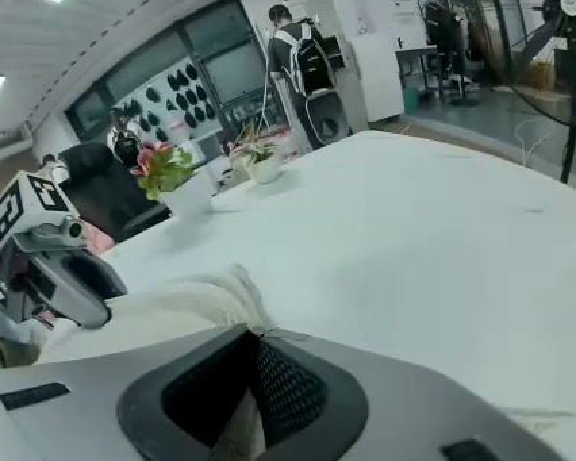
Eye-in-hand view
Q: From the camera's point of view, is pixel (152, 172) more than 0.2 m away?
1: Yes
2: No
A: 1: Yes
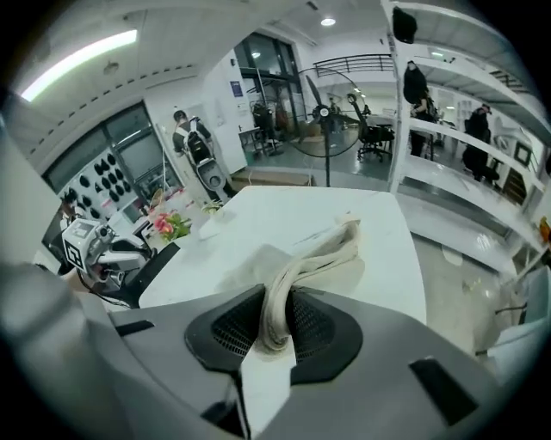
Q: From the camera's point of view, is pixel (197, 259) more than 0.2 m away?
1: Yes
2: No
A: 1: Yes
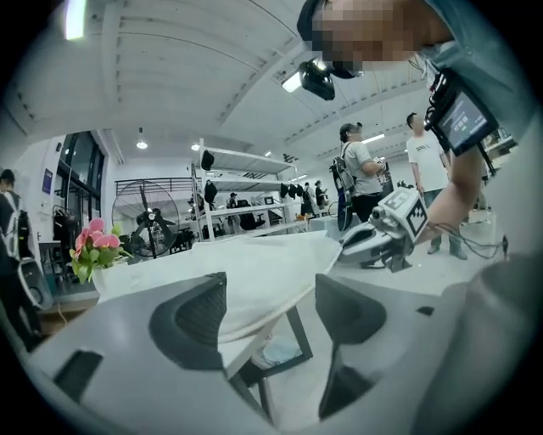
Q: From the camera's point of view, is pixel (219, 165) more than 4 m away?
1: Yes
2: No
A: 2: No
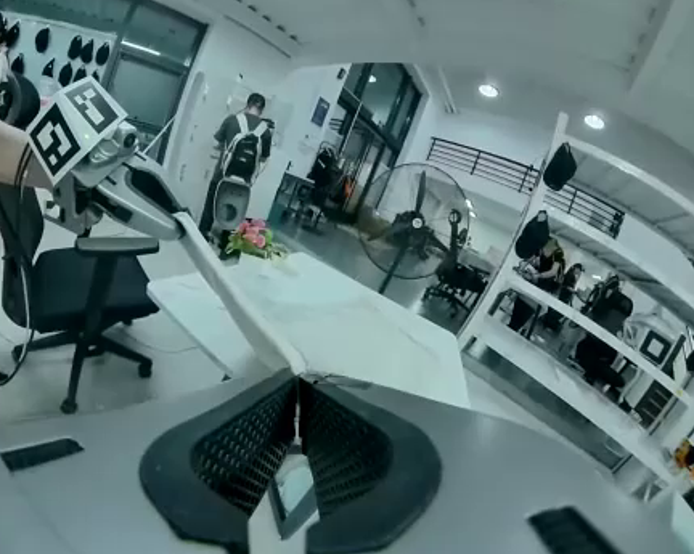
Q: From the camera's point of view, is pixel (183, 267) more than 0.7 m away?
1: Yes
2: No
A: 1: Yes
